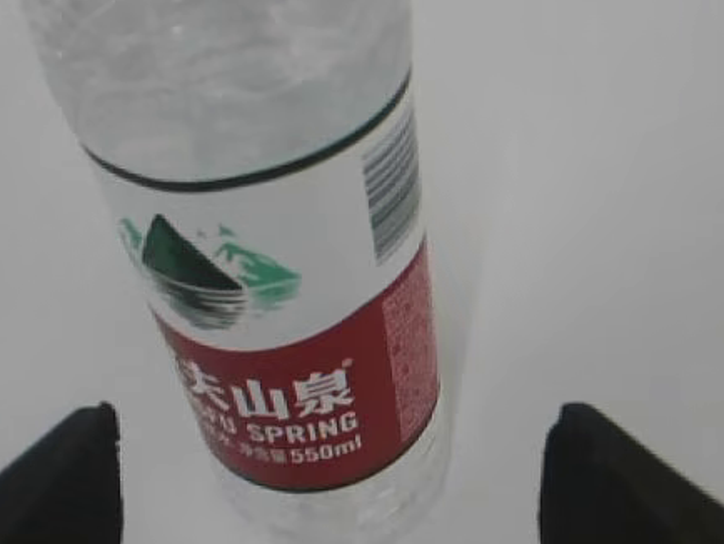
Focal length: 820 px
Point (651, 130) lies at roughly 324 millimetres from the camera.
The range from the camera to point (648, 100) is 339 millimetres.
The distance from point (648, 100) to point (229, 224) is 256 millimetres.
